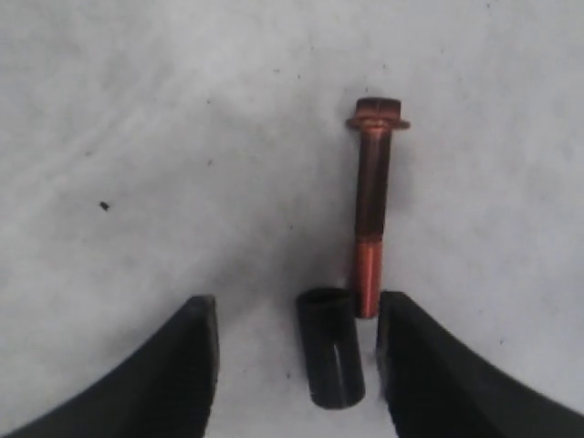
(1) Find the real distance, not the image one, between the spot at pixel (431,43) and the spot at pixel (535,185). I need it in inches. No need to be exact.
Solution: 3 inches or so.
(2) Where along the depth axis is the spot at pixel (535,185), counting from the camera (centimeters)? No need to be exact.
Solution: 18 centimeters from the camera.
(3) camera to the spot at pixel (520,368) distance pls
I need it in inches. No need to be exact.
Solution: The depth is 7 inches.
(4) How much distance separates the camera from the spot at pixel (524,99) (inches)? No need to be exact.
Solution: It's about 7 inches away.
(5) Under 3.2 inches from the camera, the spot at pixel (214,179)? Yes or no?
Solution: no
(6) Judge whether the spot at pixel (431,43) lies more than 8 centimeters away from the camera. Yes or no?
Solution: yes
